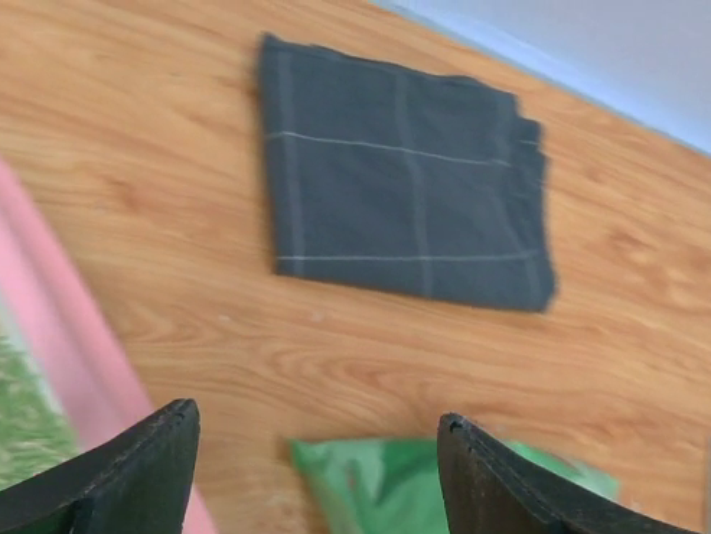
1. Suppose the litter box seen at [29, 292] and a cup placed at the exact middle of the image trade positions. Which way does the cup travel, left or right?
left
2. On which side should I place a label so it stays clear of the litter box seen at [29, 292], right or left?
right
